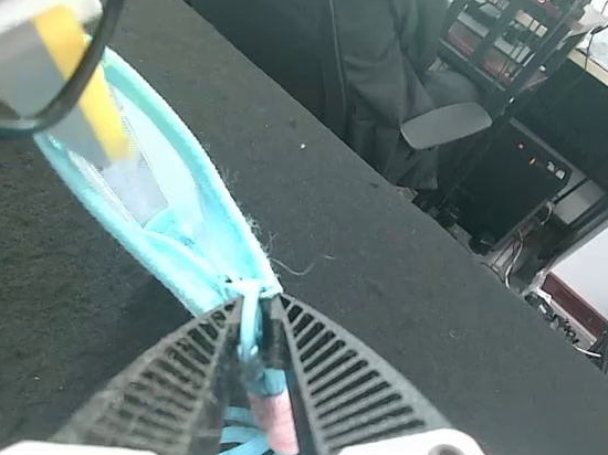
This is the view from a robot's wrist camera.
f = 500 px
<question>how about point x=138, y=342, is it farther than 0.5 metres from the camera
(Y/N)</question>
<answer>N</answer>
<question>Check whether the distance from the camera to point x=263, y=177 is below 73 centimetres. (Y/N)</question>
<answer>Y</answer>
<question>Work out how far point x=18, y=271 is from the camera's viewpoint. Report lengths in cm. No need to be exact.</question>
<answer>30 centimetres</answer>
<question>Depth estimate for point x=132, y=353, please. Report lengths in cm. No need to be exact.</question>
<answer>29 centimetres</answer>
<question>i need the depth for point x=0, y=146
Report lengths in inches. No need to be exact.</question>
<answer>14 inches</answer>
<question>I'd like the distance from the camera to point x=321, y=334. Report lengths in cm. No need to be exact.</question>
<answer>11 centimetres</answer>
